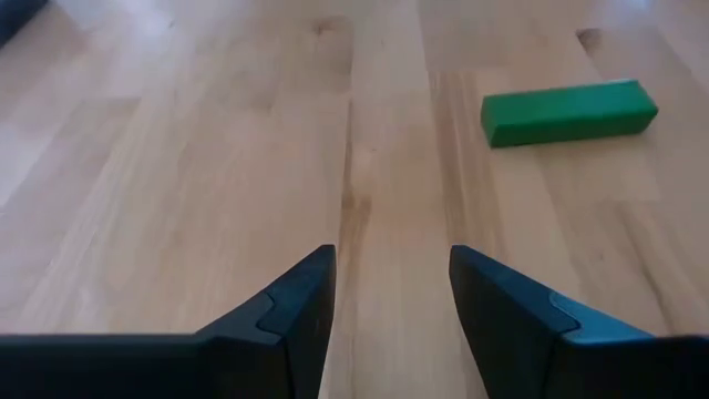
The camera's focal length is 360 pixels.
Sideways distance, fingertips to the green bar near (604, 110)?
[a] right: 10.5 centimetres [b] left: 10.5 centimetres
a
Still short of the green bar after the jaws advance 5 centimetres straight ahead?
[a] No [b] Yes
b
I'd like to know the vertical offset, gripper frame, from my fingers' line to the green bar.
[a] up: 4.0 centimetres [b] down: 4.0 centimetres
a
